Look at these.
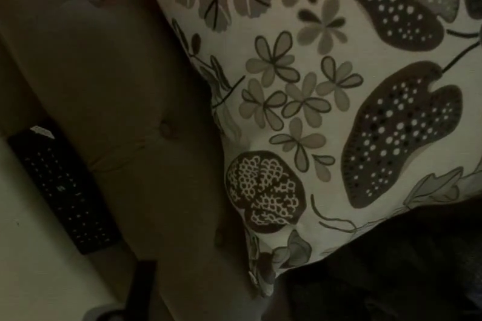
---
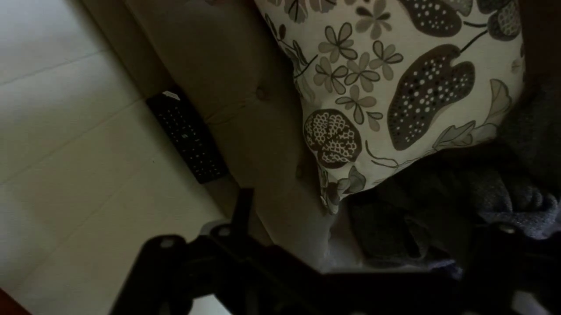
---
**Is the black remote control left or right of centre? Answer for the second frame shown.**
Left

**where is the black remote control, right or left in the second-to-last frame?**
Left

